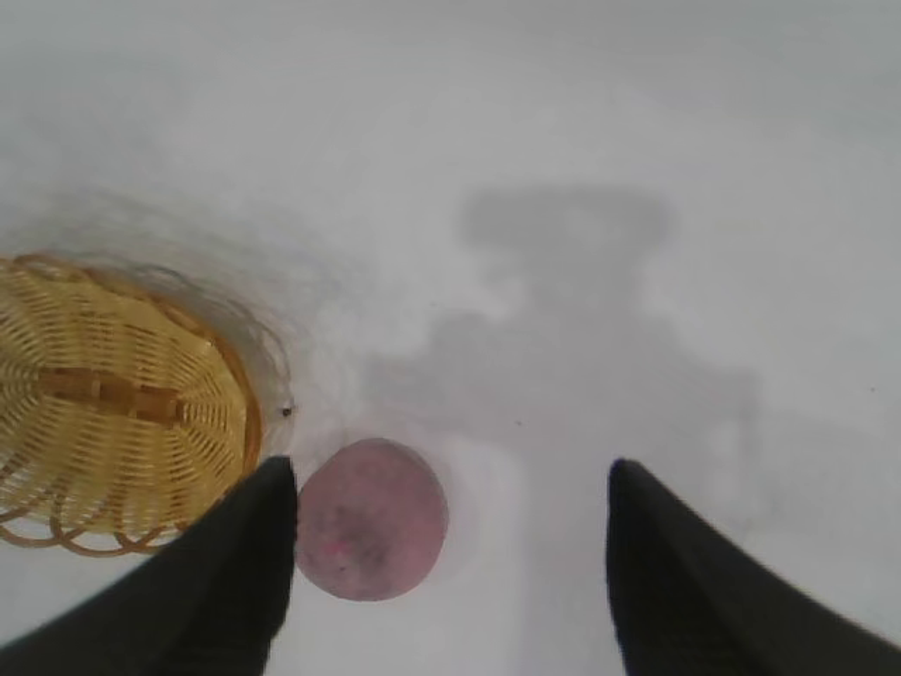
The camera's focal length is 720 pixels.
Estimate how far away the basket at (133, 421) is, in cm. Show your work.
Actual size ≈ 12.7 cm
Opposite edges: (130, 282), (130, 551)
Apparent size = 551 − 282 = 269 px
Distance from the camera = focal length × actual size ÷ apparent size = 720 × 12.7 ÷ 269 = 34.0 cm
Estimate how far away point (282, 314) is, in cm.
35.6
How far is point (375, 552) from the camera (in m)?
0.28
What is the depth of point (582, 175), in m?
0.34
